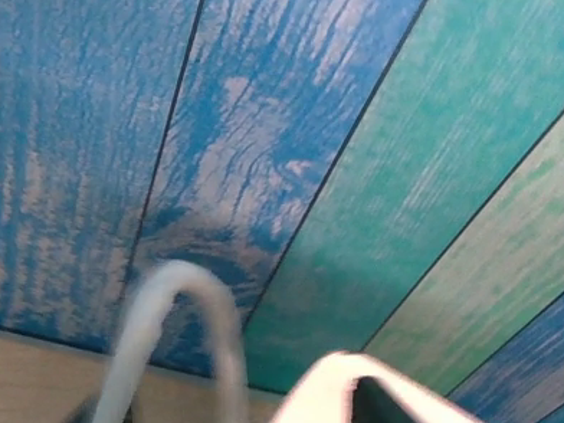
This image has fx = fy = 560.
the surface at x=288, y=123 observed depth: 300 millimetres
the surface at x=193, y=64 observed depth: 276 millimetres
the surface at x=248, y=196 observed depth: 337 millimetres
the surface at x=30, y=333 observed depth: 439 millimetres
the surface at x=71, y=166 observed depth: 322 millimetres
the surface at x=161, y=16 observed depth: 259 millimetres
